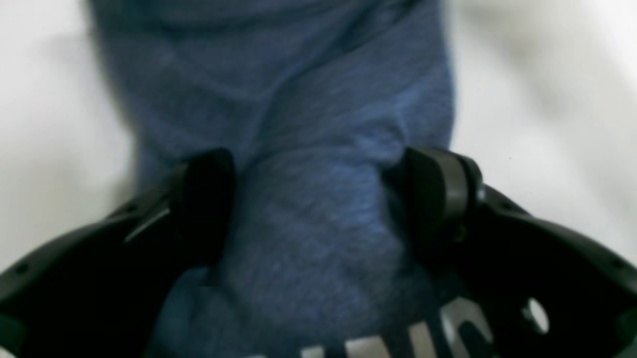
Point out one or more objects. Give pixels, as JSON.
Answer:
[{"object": "T-shirt", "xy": [298, 99]}]

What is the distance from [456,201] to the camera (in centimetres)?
6.9

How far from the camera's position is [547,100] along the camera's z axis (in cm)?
13.8
